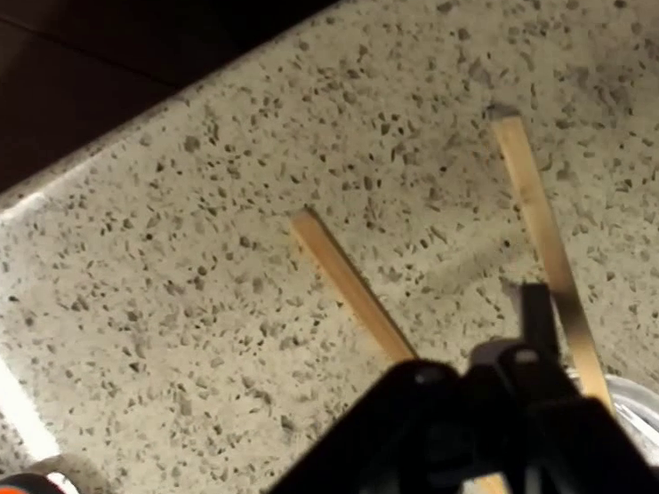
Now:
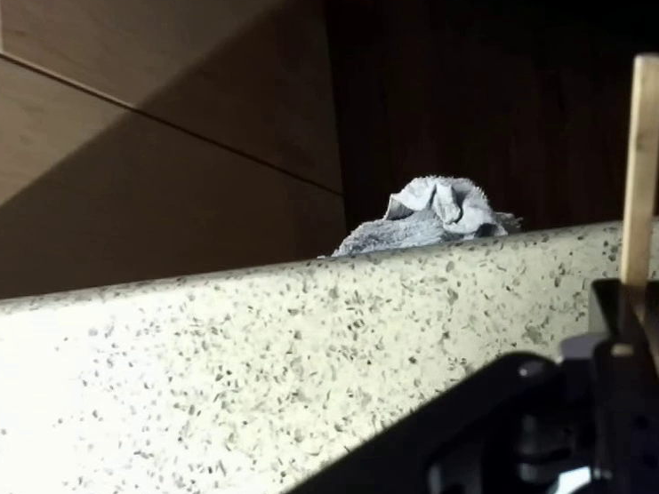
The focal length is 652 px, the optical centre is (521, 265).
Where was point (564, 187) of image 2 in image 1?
hidden
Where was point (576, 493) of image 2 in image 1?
on the gripper
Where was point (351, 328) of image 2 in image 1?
out of view
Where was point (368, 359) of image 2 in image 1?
[557, 25]
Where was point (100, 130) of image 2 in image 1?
[6, 51]
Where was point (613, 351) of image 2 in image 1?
on the gripper
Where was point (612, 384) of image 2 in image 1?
on the gripper
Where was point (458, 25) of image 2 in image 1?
out of view
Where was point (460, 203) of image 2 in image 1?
out of view
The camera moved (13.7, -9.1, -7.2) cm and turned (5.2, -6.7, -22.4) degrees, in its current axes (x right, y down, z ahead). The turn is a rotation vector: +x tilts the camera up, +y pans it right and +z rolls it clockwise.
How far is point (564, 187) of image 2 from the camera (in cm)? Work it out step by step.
In image 1: hidden, so can't triangulate
Depth by eye ≈ 110.2 cm
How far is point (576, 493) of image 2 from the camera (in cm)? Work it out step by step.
In image 1: it moves with the camera, so can't triangulate
Depth by eye ≈ 9.5 cm
